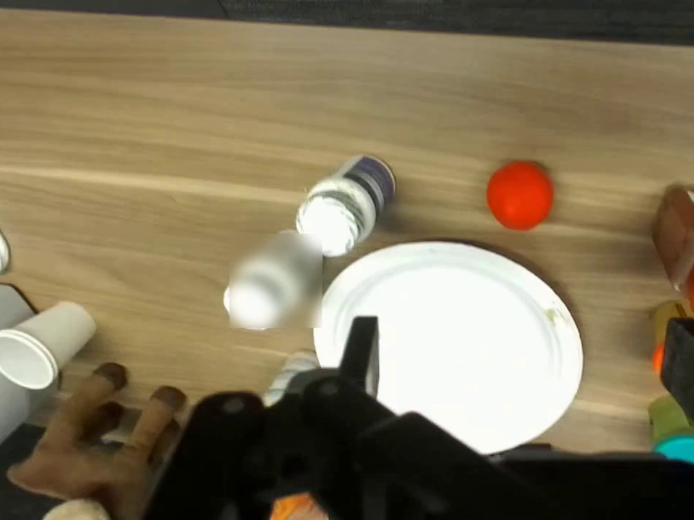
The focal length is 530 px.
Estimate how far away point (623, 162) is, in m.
0.352
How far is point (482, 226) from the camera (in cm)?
39.4
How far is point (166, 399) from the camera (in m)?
0.536
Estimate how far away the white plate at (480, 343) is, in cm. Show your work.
True size ~ 21.2 cm
Edges: (334, 280), (575, 393)
Apparent size = sqrt((575 - 334)**2 + (393 - 280)**2) = 266 px
Distance = focal length * true size / apparent size = 530 * 21.2 / 266 = 42.2 cm
